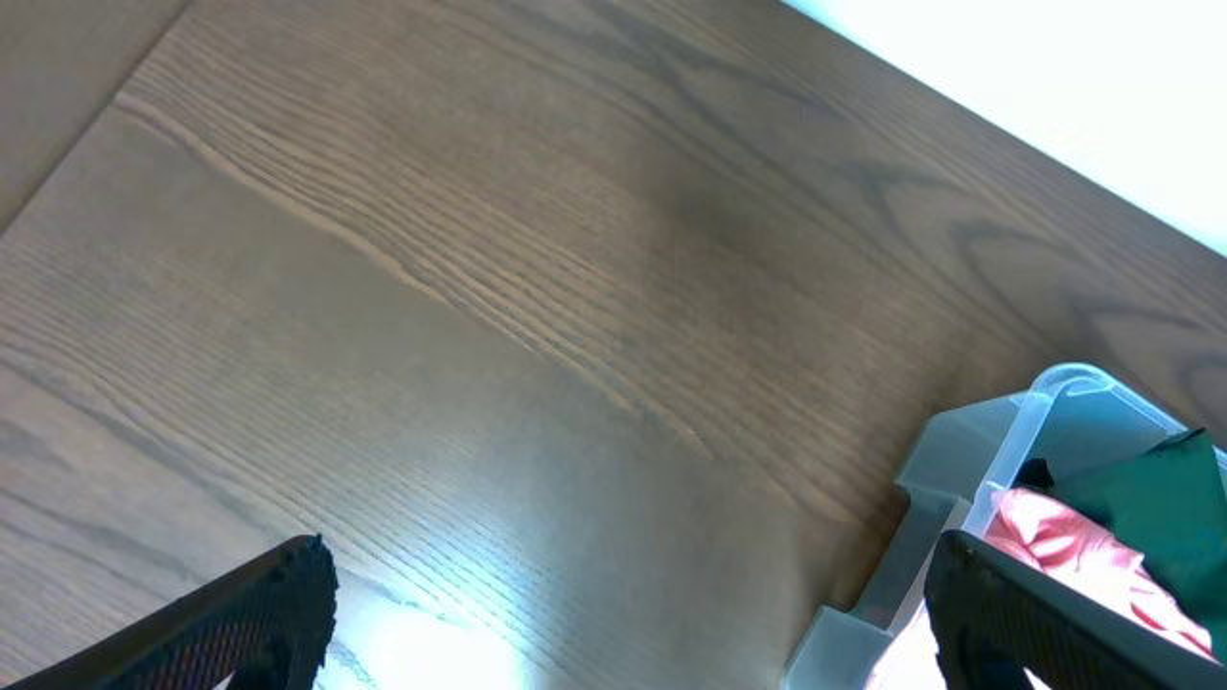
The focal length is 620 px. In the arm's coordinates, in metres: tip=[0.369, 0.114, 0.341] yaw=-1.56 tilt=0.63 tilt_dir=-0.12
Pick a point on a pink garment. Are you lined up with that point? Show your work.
Pink garment: pixel (1041, 529)
Going straight down, the gripper lands at: (565, 477)
Offset right in the image ≈ 0.258 m
Offset up in the image ≈ -0.023 m
Image right, in the arm's axes = (cos(yaw), sin(yaw)) = (cos(-1.56), sin(-1.56)) = (0.011, -1.000)
Image up, in the arm's axes = (-sin(yaw), cos(yaw)) = (1.000, 0.011)
Move = offset right × image right + offset up × image up = 0.258 × (0.011, -1.000) + (-0.023) × (1.000, 0.011) = (-0.020, -0.258) m
New position = tip + move = (0.369, 0.114) + (-0.020, -0.258) = (0.349, -0.144) m
Length of the move = √((-0.020)² + (-0.258)²) = 0.259 m
Lined up (within 0.02 m)? 0.259 ≥ 0.02, so no
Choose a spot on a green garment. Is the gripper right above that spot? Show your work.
Green garment: pixel (1153, 497)
Going straight down, the gripper lands at: (565, 477)
Offset right in the image ≈ 0.308 m
Offset up in the image ≈ -0.003 m
Image right, in the arm's axes = (cos(yaw), sin(yaw)) = (cos(-1.56), sin(-1.56)) = (0.011, -1.000)
Image up, in the arm's axes = (-sin(yaw), cos(yaw)) = (1.000, 0.011)
Move = offset right × image right + offset up × image up = 0.308 × (0.011, -1.000) + (-0.003) × (1.000, 0.011) = (0.000, -0.308) m
New position = tip + move = (0.369, 0.114) + (0.000, -0.308) = (0.369, -0.194) m
Length of the move = √(0.000² + (-0.308)²) = 0.308 m
Lined up (within 0.02 m)? 0.308 ≥ 0.02, so no
